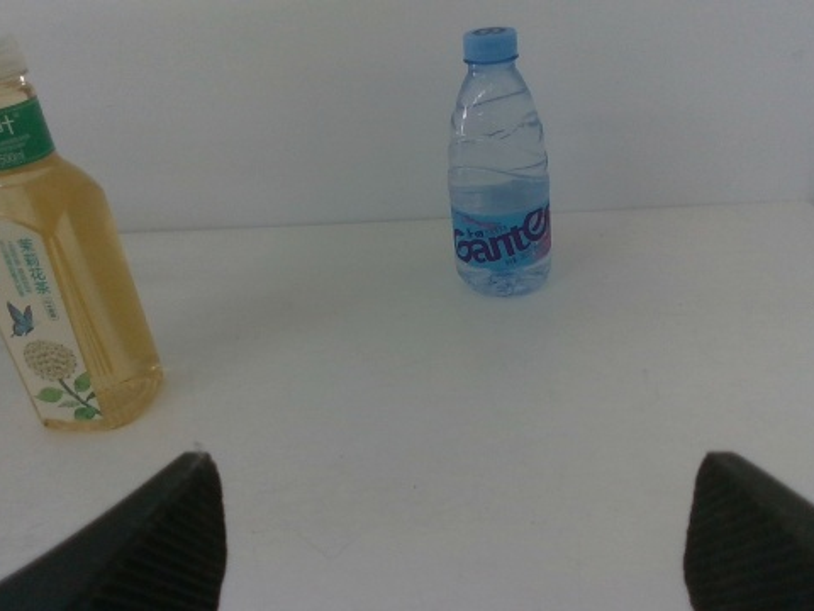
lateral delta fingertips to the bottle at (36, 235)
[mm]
left: 185 mm
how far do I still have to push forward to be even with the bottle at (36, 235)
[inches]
9.8 in
